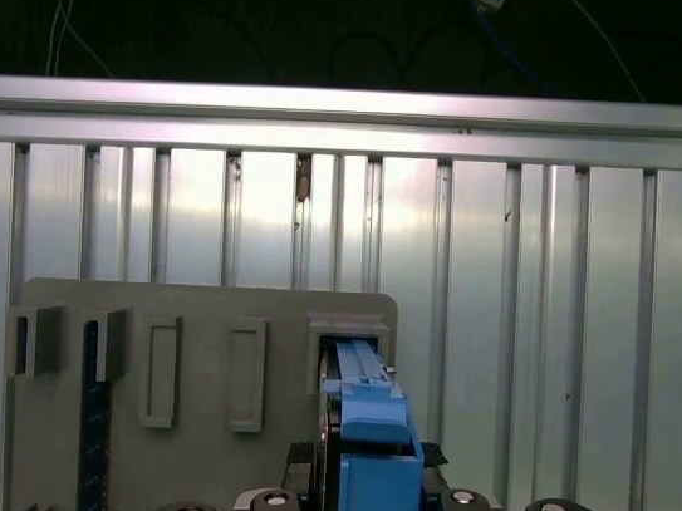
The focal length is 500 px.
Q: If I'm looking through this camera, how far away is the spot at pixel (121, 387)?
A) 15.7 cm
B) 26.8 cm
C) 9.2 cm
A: B
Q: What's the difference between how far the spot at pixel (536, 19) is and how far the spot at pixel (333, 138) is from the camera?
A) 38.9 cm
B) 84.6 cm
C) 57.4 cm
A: B
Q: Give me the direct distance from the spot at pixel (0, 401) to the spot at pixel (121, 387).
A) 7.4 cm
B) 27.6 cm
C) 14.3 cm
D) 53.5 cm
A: A
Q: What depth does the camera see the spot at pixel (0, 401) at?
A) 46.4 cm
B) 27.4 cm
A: B
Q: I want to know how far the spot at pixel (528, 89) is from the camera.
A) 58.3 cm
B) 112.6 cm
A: B
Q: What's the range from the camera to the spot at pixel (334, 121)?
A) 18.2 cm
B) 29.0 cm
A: B
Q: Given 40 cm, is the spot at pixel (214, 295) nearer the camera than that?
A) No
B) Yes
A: B
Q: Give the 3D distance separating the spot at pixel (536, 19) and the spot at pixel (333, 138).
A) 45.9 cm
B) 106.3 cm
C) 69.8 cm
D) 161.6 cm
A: B
